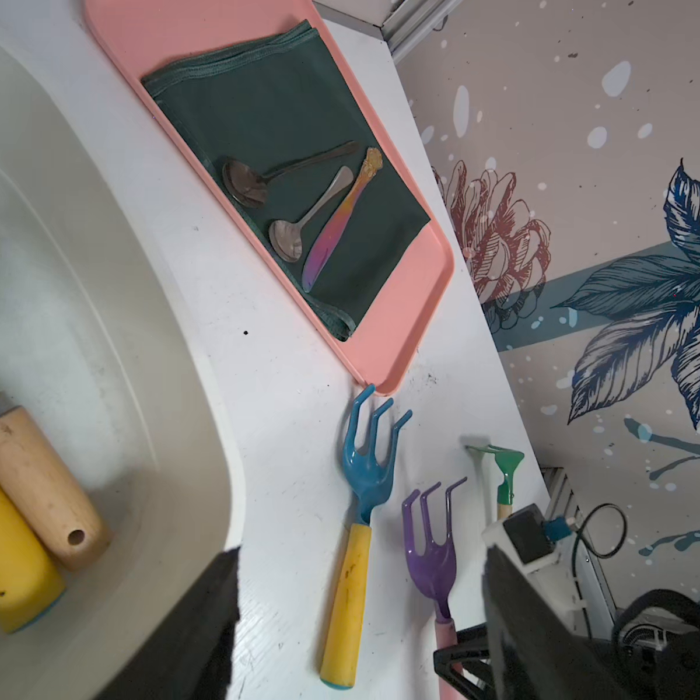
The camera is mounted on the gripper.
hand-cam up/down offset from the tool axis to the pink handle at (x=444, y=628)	0.271 metres down
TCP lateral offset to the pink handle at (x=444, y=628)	0.072 metres to the right
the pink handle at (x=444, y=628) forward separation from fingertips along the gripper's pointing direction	0.135 metres
